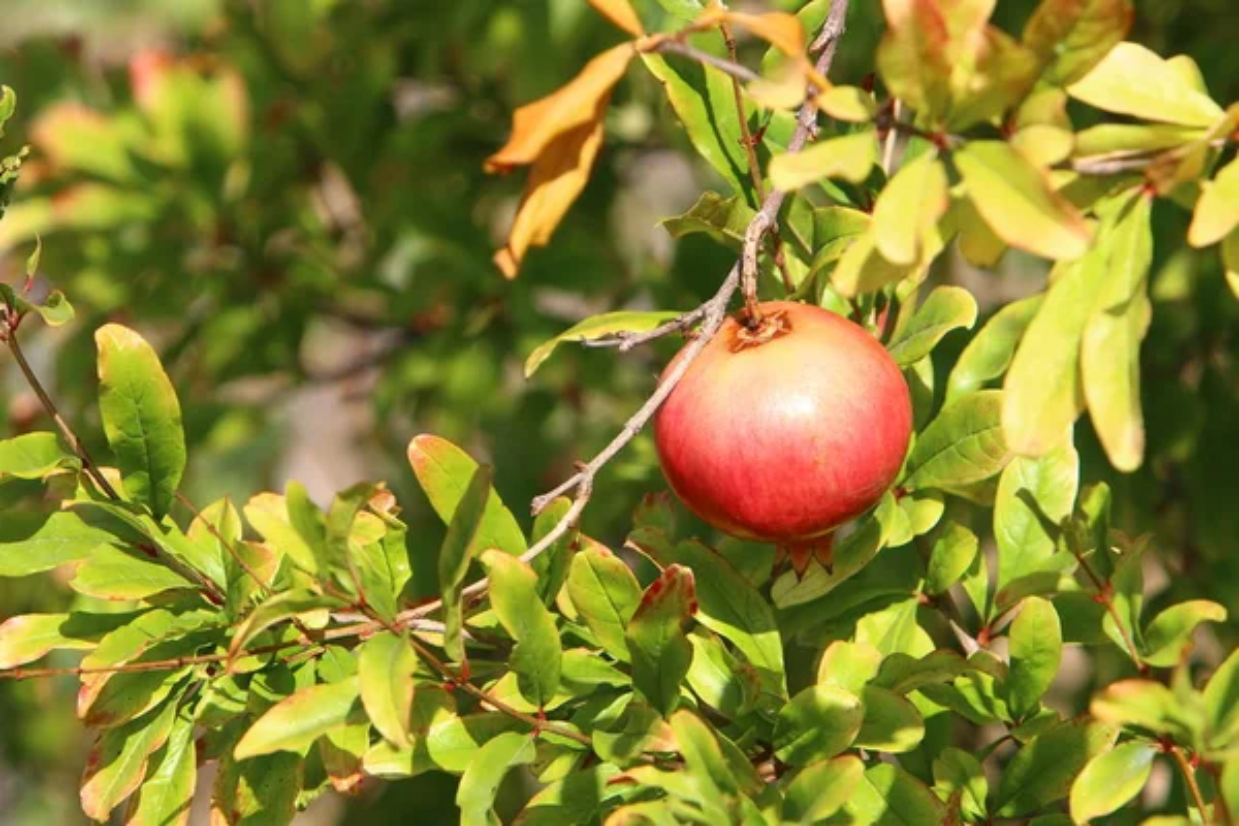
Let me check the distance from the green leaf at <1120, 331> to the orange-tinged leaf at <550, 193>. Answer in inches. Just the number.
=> 7.4
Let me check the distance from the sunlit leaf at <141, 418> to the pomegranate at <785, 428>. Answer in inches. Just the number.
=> 7.9
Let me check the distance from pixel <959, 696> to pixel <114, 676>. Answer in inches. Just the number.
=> 10.2
